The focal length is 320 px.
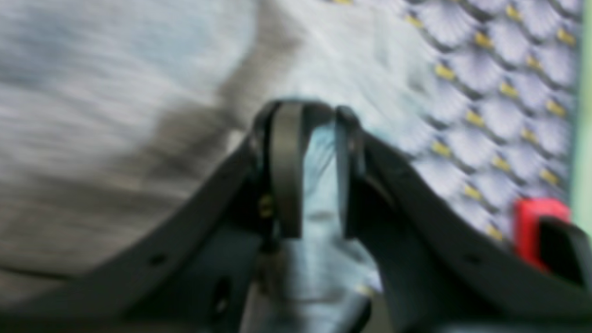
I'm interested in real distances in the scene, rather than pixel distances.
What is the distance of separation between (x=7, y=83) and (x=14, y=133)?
16mm

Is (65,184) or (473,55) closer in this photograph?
(65,184)

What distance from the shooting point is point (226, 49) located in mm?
120

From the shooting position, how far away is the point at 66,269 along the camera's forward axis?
0.115m

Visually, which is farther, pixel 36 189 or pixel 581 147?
pixel 581 147

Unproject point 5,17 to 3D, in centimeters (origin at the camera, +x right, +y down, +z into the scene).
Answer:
(-9.1, -4.7, 10.3)

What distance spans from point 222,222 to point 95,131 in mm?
68

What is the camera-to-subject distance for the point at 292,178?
92 millimetres

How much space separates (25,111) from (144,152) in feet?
0.120

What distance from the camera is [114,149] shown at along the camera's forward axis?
113 millimetres

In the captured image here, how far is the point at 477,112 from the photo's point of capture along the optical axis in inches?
6.64

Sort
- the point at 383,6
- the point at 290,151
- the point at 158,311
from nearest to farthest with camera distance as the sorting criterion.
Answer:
the point at 158,311 → the point at 290,151 → the point at 383,6

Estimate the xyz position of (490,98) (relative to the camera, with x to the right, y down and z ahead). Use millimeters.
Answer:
(109, -38, 169)

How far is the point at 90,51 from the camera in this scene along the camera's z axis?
0.361 ft

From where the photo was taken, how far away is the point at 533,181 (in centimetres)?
18.3

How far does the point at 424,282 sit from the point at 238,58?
0.098m

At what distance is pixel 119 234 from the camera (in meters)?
0.119

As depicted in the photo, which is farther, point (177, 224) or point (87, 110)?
point (87, 110)

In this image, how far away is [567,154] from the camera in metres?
0.186

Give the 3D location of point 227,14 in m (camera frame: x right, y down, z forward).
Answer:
(-0.025, -0.057, 0.118)

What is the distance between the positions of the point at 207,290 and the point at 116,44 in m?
0.092

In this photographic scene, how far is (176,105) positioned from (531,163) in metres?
0.196

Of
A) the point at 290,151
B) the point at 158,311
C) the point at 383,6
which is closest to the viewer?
the point at 158,311
